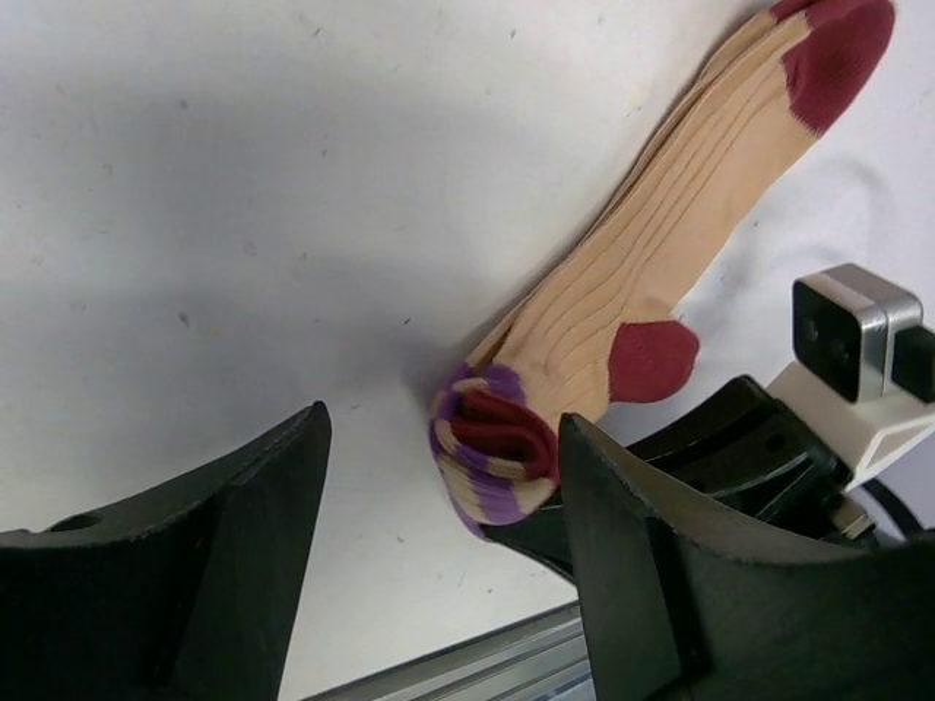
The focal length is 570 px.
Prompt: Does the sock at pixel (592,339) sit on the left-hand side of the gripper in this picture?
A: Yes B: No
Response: B

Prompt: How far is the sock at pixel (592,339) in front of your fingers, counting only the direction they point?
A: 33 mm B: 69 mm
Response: B

